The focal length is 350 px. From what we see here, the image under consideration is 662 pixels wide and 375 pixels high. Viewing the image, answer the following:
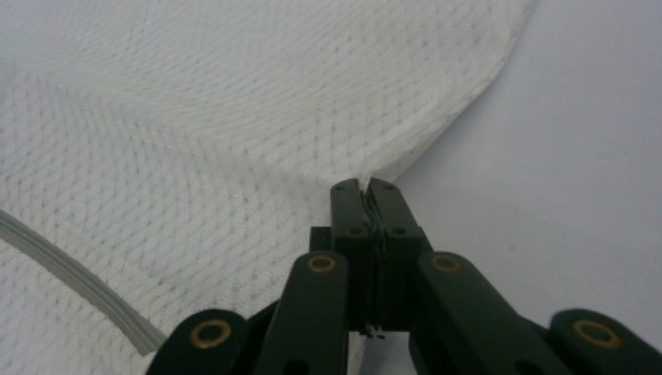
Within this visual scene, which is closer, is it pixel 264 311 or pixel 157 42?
pixel 264 311

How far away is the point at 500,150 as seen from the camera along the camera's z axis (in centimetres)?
14.5

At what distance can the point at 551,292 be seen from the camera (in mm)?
125

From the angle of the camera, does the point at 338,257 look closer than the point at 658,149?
Yes

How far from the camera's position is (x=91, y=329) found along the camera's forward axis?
0.129 meters

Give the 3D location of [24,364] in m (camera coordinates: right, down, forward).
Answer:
(-0.116, 0.067, 0.130)

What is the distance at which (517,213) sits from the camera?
136 mm

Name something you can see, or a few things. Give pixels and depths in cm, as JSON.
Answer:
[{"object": "zipper", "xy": [67, 267], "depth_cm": 15.3}]

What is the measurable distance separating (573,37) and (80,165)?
0.242 m

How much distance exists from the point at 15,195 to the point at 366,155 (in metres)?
0.180

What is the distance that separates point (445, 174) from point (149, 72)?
0.168 metres

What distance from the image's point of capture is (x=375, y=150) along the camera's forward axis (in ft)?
0.448

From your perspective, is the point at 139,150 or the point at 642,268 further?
the point at 139,150

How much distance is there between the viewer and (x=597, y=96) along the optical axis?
14.3 centimetres

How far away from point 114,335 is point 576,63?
0.216 m

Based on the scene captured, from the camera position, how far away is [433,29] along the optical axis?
161 millimetres

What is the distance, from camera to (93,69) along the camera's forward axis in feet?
0.645

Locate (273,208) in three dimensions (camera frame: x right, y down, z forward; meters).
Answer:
(-0.024, 0.009, 0.142)
